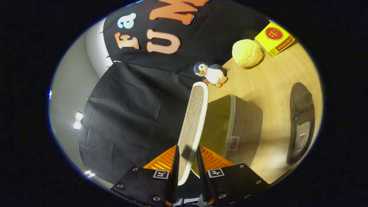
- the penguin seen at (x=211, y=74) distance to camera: 53.3 cm
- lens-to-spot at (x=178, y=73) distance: 100.7 cm
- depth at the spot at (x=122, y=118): 82.8 cm
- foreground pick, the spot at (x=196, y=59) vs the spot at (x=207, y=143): The spot at (x=207, y=143)
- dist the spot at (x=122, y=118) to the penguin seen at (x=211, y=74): 95.5 cm
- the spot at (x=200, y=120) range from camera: 13.6 cm
